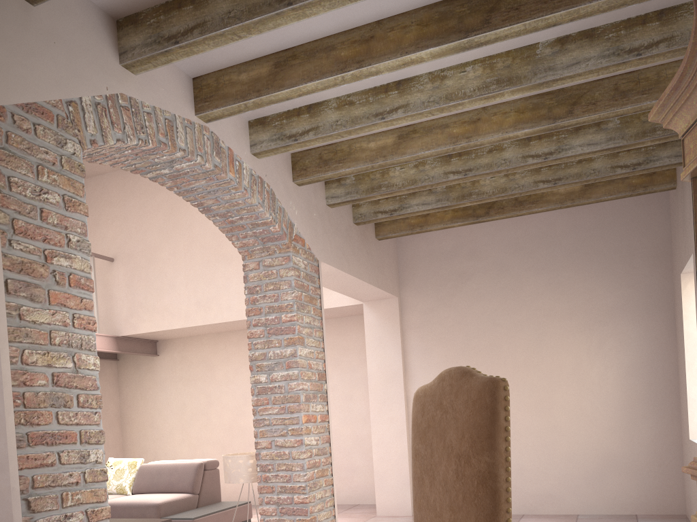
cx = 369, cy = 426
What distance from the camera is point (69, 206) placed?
245cm

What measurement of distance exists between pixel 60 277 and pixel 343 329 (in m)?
5.05

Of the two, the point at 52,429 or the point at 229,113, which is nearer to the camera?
the point at 52,429

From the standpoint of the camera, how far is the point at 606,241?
561cm

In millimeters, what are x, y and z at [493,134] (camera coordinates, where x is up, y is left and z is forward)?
(1766, -753, 3734)

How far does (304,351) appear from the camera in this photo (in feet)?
14.0

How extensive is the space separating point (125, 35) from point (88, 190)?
18.9 ft

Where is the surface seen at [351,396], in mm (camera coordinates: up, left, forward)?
(345, 212, 7329)

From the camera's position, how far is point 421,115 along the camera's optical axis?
3394mm

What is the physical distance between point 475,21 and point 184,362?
6270mm

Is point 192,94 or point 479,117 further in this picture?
point 479,117

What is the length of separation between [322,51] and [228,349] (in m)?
5.27

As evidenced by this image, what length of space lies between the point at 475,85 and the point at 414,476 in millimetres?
2209

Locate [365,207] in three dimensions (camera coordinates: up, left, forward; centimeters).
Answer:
(184, 4, 519)

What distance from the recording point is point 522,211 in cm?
525

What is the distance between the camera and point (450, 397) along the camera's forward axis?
7.03 feet

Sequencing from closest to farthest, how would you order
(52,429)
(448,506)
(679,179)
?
1. (448,506)
2. (52,429)
3. (679,179)

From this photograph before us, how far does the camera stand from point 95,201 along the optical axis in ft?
25.4

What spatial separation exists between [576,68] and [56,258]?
8.50ft

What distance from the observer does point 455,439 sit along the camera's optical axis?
2.10m

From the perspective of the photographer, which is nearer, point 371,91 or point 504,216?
point 371,91

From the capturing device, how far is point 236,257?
23.1 feet

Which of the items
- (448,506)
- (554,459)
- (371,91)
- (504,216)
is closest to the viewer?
(448,506)
